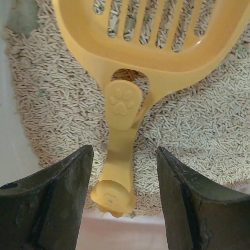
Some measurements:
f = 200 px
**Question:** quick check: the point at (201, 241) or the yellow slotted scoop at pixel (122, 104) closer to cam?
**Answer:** the point at (201, 241)

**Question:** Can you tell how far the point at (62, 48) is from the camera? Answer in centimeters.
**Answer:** approximately 14.3 cm

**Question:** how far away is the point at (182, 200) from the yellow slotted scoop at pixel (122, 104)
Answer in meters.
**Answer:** approximately 0.057 m

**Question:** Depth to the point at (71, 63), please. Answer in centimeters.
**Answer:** approximately 14.6 cm

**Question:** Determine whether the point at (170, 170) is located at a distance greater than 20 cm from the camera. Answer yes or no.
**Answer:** no

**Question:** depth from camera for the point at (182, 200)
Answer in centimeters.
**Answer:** approximately 8.3 cm

